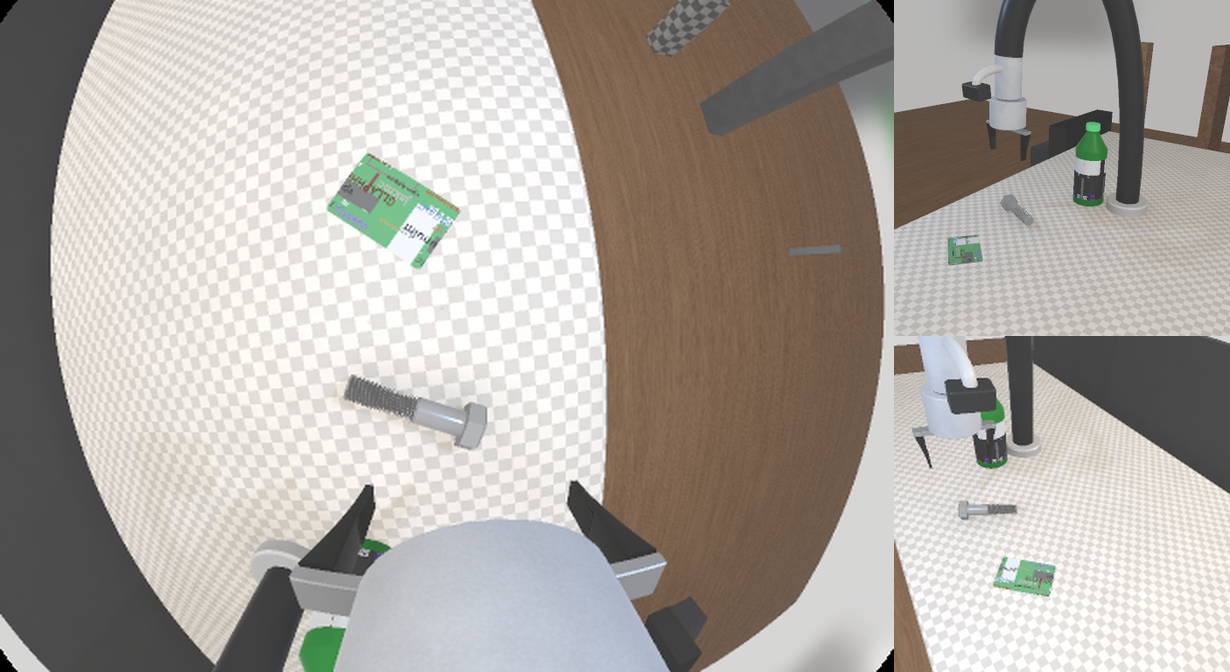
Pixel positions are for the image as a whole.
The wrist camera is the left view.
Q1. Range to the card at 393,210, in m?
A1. 0.233

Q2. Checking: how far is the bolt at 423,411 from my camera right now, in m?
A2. 0.226

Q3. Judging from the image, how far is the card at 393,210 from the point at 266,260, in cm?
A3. 10.7

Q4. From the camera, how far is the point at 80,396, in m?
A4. 0.239

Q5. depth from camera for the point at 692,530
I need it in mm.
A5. 1340

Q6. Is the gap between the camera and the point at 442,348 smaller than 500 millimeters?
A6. Yes

